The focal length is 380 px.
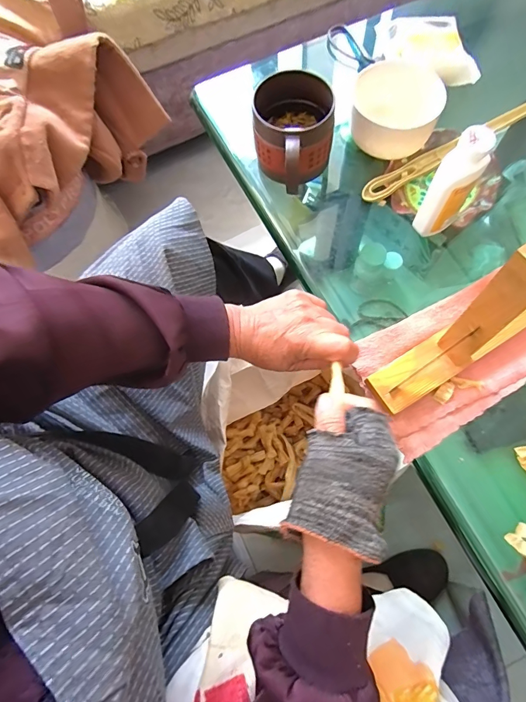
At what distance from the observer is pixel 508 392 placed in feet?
1.232

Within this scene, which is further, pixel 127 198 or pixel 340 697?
pixel 127 198

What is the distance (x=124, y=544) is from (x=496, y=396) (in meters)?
0.369

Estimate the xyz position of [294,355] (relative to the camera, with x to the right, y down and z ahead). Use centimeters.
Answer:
(3.1, 0.5, 35.2)

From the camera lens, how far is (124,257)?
1.568 ft

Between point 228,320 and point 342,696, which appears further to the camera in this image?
point 228,320

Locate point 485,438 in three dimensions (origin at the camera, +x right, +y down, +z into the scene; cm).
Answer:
(39.0, 15.3, 63.0)

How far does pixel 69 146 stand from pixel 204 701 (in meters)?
0.739

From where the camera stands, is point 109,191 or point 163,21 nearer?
point 163,21

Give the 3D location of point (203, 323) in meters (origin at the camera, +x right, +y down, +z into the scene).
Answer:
(-0.054, -0.024, 0.355)

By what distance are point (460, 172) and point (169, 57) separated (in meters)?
0.766

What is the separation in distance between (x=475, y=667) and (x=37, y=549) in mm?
623

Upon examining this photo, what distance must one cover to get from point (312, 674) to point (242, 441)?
0.503 m

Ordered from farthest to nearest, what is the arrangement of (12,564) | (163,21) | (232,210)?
1. (232,210)
2. (163,21)
3. (12,564)

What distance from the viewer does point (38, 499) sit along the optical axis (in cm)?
21.2

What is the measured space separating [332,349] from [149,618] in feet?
0.794

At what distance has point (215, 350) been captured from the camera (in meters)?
0.368

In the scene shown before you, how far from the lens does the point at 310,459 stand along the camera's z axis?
255mm

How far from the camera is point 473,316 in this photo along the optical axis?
0.310 metres

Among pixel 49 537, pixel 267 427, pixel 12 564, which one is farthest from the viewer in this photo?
pixel 267 427

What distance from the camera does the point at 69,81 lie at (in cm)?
63.2

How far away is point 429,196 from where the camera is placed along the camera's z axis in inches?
15.71

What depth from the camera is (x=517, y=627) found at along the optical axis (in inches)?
15.43
